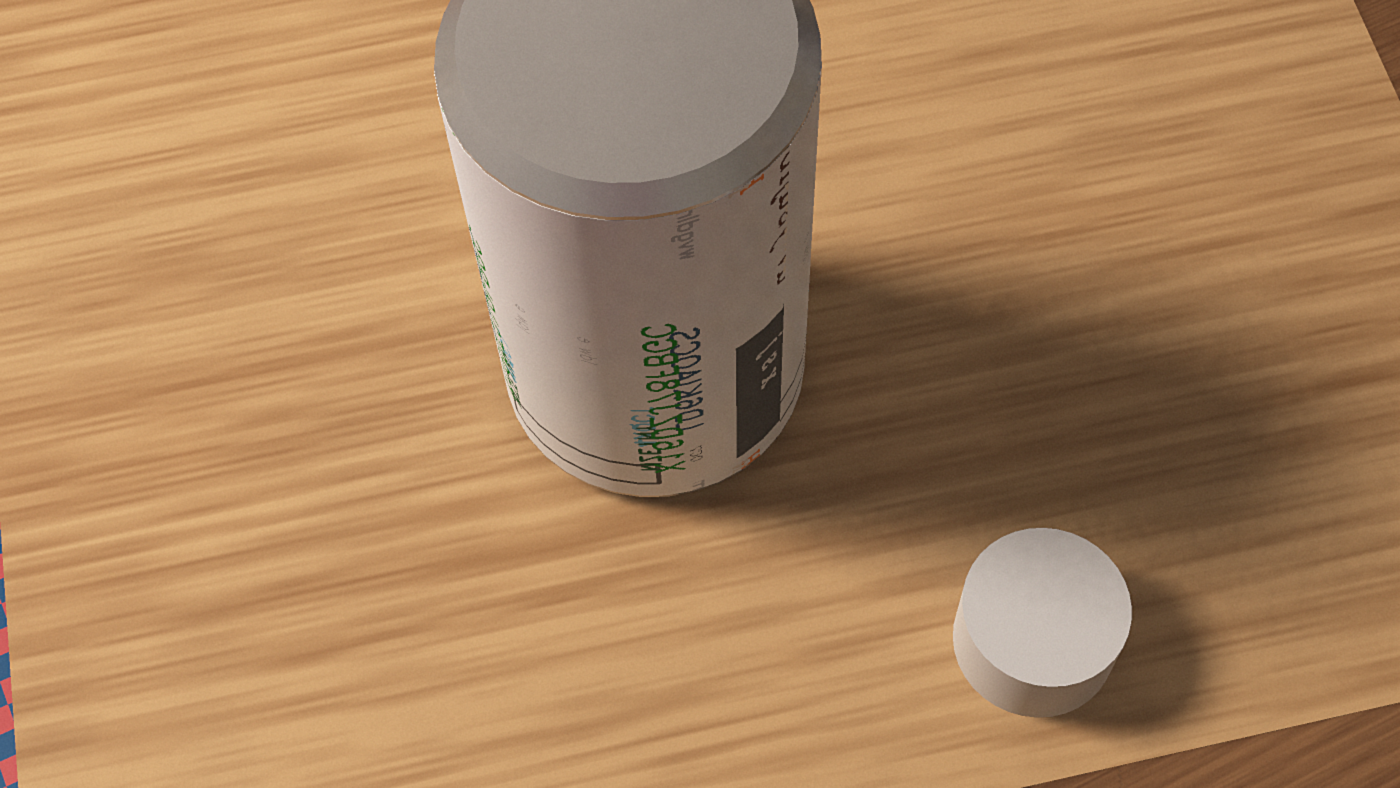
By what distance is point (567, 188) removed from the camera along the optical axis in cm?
32.4

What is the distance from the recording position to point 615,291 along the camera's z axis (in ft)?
1.137

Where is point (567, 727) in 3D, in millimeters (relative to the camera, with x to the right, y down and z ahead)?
(-27, 68, 409)

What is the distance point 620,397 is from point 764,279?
0.041m

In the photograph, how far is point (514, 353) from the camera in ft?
1.293

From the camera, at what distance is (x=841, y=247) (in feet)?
1.503

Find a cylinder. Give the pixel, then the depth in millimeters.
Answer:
(1041, 622), 395 millimeters

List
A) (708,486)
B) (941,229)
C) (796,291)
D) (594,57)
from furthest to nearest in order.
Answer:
(941,229) > (708,486) > (796,291) > (594,57)

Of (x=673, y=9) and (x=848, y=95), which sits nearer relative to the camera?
(x=673, y=9)

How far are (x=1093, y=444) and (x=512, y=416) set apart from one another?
0.127 meters

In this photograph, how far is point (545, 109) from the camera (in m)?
0.330

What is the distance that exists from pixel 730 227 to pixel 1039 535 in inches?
4.26

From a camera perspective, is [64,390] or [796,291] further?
[64,390]

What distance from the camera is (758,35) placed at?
0.335 m

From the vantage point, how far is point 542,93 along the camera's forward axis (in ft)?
1.086

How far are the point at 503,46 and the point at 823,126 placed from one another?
0.151 meters

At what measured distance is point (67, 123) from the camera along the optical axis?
47.8 cm

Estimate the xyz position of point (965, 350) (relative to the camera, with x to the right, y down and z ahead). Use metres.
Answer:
(0.059, -0.010, 0.445)
